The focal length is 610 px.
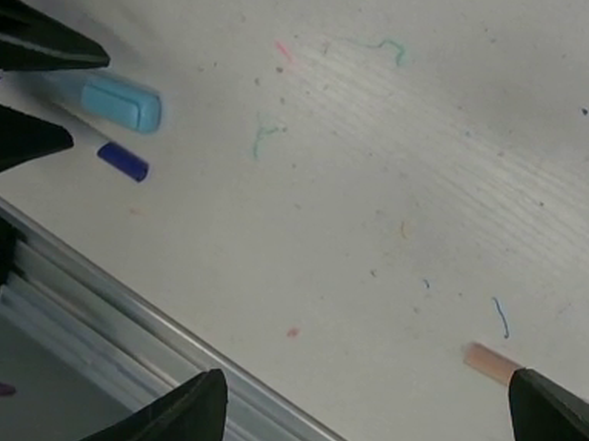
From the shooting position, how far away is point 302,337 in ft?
1.244

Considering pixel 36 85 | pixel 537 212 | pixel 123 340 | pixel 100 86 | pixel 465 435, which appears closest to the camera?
pixel 537 212

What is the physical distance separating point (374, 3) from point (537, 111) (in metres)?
0.096

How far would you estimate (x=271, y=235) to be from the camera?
0.368m

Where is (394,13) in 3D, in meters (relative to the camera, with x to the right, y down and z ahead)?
(0.050, -0.102, 0.299)

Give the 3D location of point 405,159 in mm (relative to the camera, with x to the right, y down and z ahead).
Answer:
(59, -32, 317)

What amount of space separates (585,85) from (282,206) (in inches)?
6.94

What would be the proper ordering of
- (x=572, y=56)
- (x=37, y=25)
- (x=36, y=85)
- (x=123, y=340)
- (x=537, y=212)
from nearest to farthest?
(x=572, y=56) < (x=537, y=212) < (x=37, y=25) < (x=36, y=85) < (x=123, y=340)

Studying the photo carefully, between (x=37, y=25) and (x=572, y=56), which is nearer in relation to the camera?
(x=572, y=56)

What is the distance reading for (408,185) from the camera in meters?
0.320

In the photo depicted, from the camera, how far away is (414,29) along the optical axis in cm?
29.7

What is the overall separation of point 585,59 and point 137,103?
245 millimetres

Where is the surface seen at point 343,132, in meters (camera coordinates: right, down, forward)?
(0.027, -0.047, 0.329)

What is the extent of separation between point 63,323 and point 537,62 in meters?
0.374

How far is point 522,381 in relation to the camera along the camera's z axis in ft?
0.425

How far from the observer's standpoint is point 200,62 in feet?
1.172

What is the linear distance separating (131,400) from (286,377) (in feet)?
0.438

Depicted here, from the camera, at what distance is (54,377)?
49.0 cm

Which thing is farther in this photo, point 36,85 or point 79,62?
point 36,85

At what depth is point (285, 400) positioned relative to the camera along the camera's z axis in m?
0.399

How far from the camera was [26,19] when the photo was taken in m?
0.311

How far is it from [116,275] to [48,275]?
0.201 ft

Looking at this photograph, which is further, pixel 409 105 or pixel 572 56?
pixel 409 105
